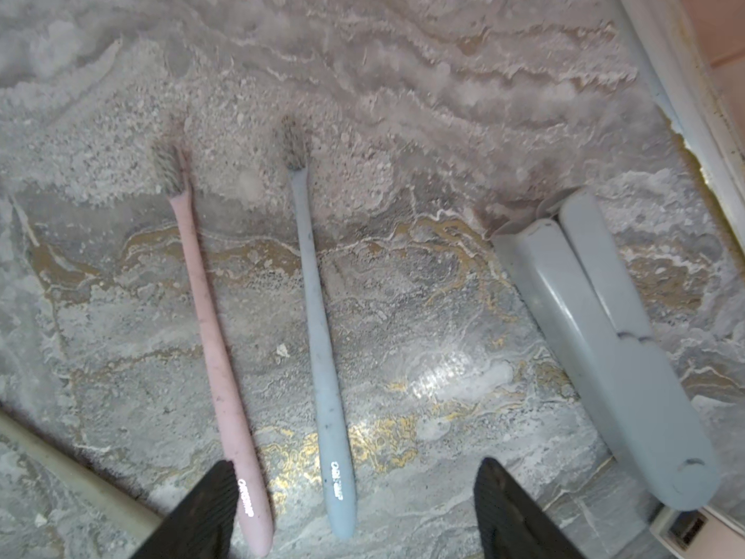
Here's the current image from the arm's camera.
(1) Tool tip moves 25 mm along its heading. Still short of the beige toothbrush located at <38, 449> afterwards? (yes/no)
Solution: Yes
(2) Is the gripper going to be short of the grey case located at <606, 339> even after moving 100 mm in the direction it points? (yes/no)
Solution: No
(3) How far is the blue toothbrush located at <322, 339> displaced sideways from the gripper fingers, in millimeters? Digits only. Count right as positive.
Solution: -18
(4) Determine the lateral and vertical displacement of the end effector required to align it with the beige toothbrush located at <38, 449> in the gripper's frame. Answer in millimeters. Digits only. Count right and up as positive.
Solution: (-149, -50)
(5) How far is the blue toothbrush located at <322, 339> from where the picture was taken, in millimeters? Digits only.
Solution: 164
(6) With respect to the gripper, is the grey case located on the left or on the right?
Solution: right
